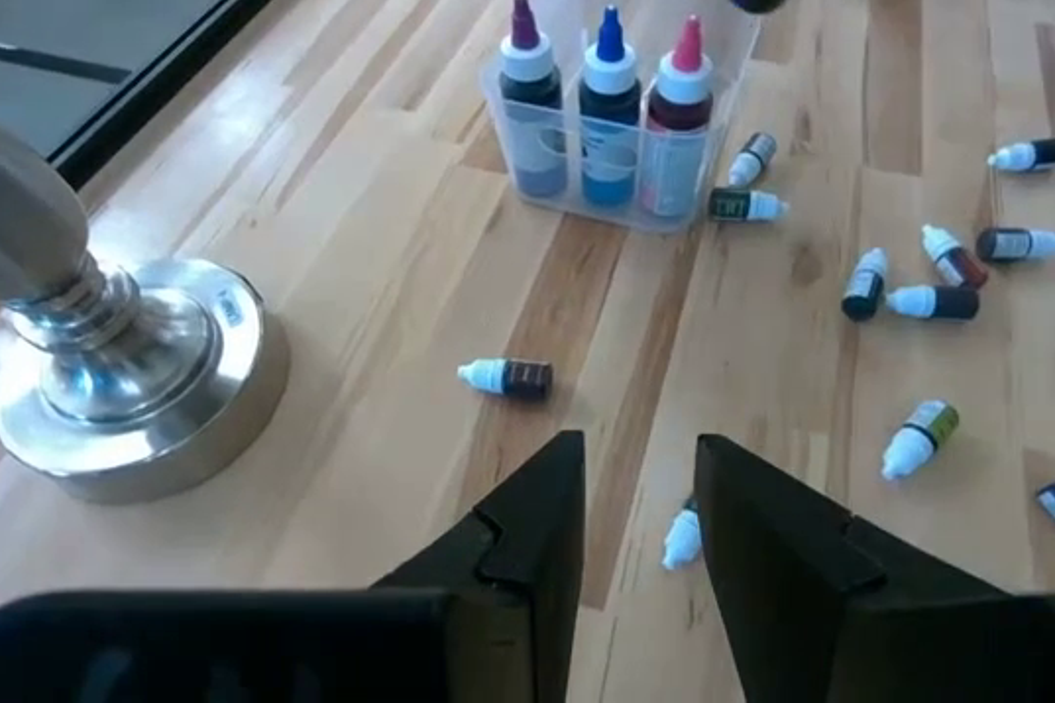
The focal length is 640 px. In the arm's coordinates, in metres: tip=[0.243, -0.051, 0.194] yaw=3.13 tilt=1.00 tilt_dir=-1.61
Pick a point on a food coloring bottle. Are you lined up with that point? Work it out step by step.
Food coloring bottle: at (529, 65)
Going straight down, the gripper lands at: (595, 681)
Offset right in the image ≈ -0.040 m
Offset up in the image ≈ 0.266 m
Image right, in the arm's axes = (cos(yaw), sin(yaw)) = (cos(3.13), sin(3.13)) = (-1.000, 0.012)
Image up, in the arm's axes = (-sin(yaw), cos(yaw)) = (-0.012, -1.000)
Move = offset right × image right + offset up × image up = -0.040 × (-1.000, 0.012) + 0.266 × (-0.012, -1.000) = (0.037, -0.266) m
New position = tip + move = (0.243, -0.051) + (0.037, -0.266) = (0.280, -0.317) m
Length of the move = √(0.037² + (-0.266)²) = 0.269 m
Lined up (within 0.02 m)? 0.269 ≥ 0.02, so no
